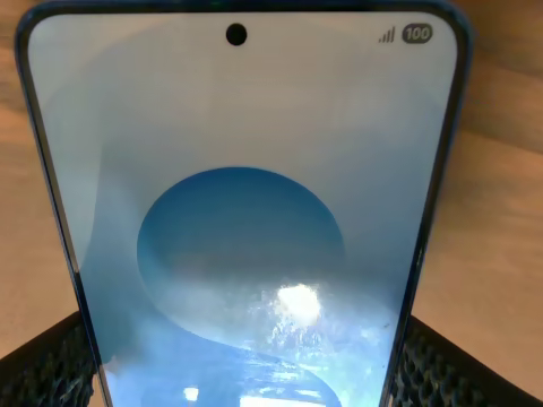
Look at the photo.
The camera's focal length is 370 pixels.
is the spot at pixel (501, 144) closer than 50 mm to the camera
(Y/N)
N
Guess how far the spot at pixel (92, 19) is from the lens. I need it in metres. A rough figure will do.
0.06 m
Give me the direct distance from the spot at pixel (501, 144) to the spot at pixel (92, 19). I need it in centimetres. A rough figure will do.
9 cm
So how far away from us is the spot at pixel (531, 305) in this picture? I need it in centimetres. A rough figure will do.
11 cm
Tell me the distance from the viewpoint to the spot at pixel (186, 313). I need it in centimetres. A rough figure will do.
8 cm
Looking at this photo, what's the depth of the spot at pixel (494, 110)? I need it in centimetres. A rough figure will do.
9 cm
